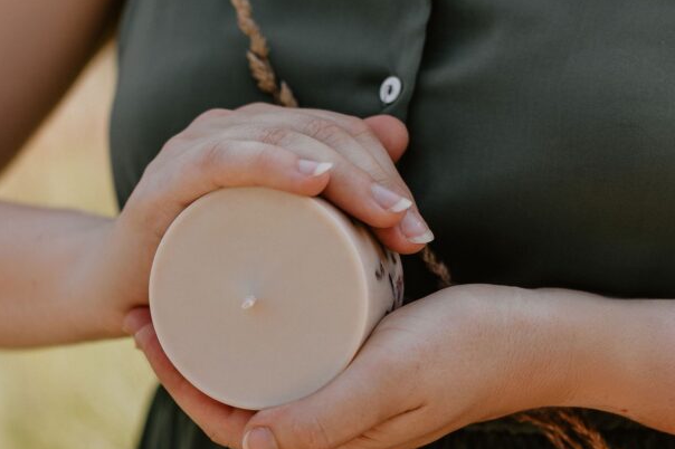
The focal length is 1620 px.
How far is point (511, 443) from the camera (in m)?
0.620
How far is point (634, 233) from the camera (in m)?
0.583
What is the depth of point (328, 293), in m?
0.531
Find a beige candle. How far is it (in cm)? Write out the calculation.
Position in the image: (268, 294)
Endpoints: (152, 312), (400, 274)
Size in pixels = √((400 − 152)² + (312 − 274)²) = 251 px
Physical size ≈ 8.3 cm
Depth = focal length × physical size ÷ size in pixels = 1620 × 8.3 ÷ 251 = 53.6 cm
